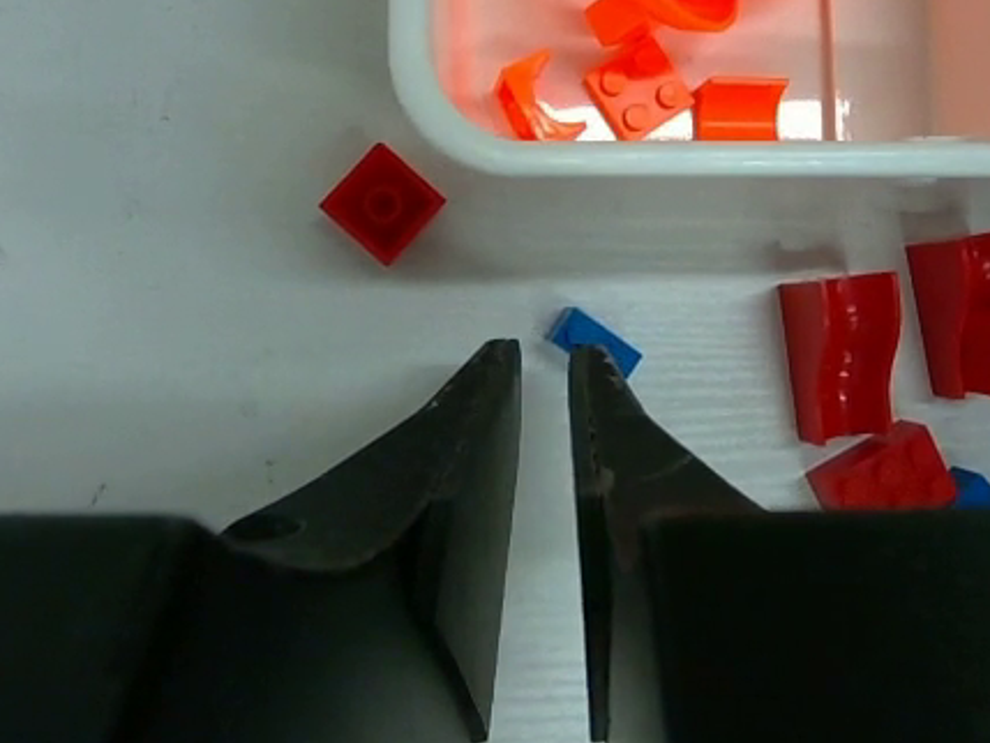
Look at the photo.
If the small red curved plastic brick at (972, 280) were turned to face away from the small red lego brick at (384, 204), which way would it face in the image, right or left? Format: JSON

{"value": "right"}

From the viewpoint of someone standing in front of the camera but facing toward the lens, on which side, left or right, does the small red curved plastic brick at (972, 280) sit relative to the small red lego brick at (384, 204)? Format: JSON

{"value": "left"}

